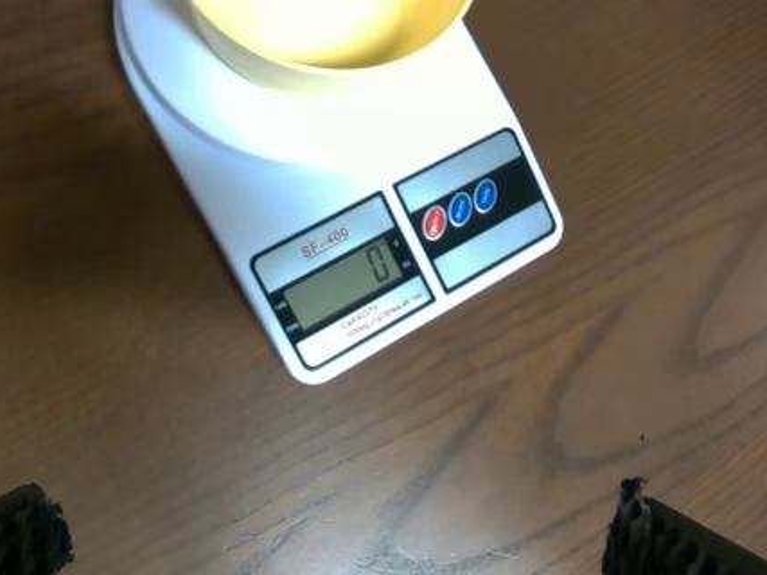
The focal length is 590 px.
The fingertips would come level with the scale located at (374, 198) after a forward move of 19 centimetres.
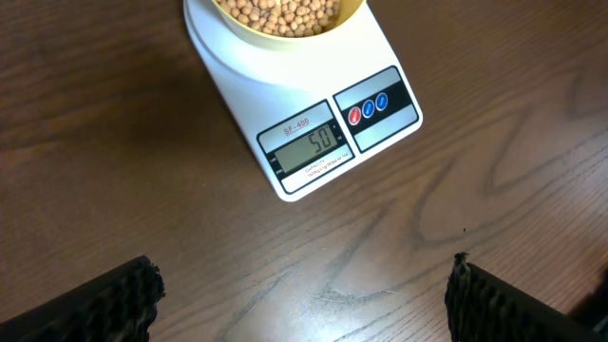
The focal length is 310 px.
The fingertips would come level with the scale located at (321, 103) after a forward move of 18 centimetres.
